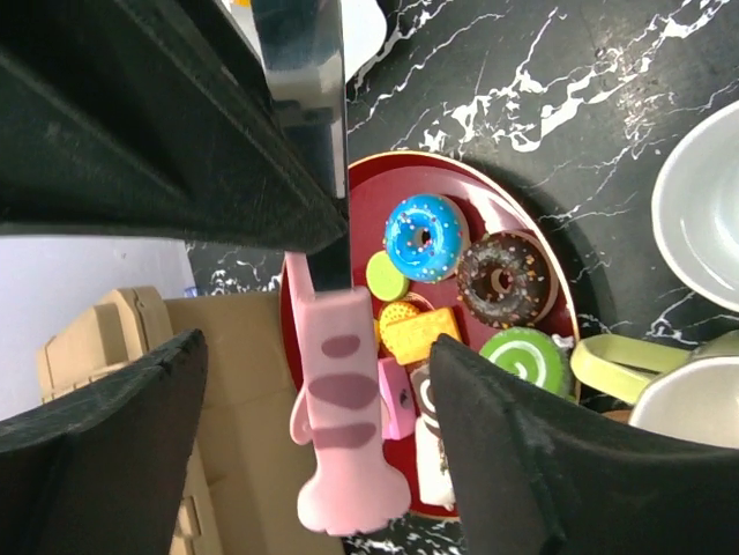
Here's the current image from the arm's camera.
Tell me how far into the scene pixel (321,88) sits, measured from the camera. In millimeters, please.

~106 mm

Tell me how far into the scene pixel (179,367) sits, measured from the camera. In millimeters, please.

~112 mm

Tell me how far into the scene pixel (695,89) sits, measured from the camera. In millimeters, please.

~291 mm

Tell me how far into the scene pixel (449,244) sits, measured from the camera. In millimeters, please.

~372 mm

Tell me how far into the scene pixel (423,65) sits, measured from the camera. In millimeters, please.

~406 mm

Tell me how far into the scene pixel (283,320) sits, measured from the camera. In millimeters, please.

~521 mm

